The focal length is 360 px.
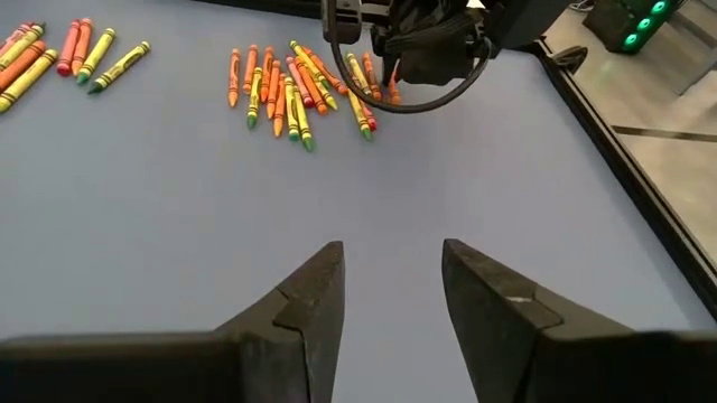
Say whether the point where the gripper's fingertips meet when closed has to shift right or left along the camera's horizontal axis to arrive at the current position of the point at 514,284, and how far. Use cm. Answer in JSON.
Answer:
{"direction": "right", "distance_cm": 2.2}

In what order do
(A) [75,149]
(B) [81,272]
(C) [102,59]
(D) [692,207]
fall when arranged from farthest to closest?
(D) [692,207] → (C) [102,59] → (A) [75,149] → (B) [81,272]

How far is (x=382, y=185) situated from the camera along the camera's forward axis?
33.0 centimetres

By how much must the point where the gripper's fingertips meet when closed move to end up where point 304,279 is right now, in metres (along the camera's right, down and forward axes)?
(-0.022, -0.001, -0.031)

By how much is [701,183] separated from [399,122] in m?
2.428

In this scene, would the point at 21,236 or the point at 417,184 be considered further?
the point at 417,184

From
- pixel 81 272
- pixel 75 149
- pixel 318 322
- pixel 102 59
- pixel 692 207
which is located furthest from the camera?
pixel 692 207

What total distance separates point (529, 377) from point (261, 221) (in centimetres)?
24.4

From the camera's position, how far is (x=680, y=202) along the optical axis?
1.824 m

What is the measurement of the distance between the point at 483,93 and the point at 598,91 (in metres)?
2.460

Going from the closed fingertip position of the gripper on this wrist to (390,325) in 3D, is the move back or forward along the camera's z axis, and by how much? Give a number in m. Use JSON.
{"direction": "forward", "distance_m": 0.143}

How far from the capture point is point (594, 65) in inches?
102.49

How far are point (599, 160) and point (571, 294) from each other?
207 millimetres

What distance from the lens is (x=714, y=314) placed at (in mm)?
315

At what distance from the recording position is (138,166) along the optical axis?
0.950 ft

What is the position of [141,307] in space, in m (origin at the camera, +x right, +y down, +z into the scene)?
(-0.135, 0.068, 0.227)

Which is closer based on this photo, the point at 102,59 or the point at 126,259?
the point at 126,259

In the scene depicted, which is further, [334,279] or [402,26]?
[402,26]

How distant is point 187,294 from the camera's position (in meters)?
0.237

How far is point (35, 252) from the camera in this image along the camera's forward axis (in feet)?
0.765

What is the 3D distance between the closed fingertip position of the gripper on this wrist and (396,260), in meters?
0.180

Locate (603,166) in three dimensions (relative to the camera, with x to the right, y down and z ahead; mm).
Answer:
(287, -38, 420)

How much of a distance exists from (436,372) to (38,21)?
498 mm

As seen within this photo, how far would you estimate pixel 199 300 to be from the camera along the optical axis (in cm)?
23.6

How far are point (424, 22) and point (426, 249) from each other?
0.190 meters

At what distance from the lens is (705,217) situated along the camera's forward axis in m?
1.781

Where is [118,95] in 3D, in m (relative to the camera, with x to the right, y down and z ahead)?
(-0.219, -0.094, 0.331)
